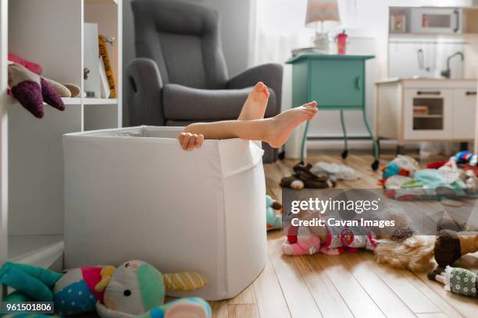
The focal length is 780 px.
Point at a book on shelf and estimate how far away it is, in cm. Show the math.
Pixel: (91, 61)
Opposite edges: (90, 23), (92, 97)
Apparent span = √((92 − 90)² + (97 − 23)²) = 74 px
True span ≈ 24.4 cm
Distance = focal length × true span ÷ apparent span = 780 × 24.4 ÷ 74 = 257.2 cm
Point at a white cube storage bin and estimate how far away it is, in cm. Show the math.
Pixel: (166, 206)
Opposite edges: (65, 179), (265, 231)
Apparent span = √((265 − 65)² + (231 − 179)²) = 207 px
True span ≈ 52.5 cm
Distance = focal length × true span ÷ apparent span = 780 × 52.5 ÷ 207 = 197.8 cm
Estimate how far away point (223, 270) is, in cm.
196.6
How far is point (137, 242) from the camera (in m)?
2.004
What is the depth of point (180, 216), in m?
1.968
